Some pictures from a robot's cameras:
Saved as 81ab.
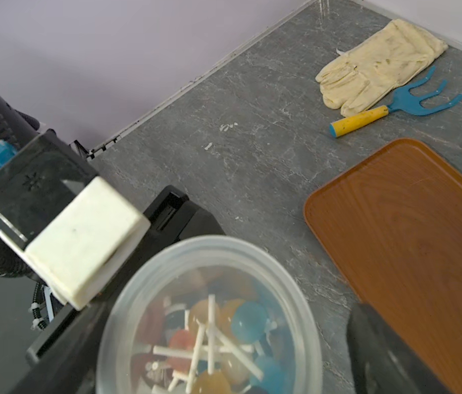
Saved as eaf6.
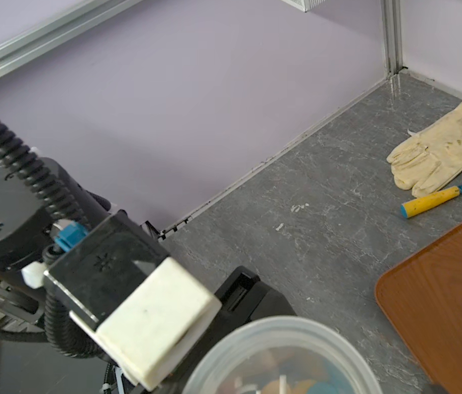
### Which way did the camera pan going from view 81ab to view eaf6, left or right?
left

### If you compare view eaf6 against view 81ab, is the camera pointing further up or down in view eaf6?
up

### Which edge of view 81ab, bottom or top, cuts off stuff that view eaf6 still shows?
top

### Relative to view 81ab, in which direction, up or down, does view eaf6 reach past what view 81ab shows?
up

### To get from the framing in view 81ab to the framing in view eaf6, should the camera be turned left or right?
left

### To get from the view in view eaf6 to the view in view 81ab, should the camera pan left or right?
right

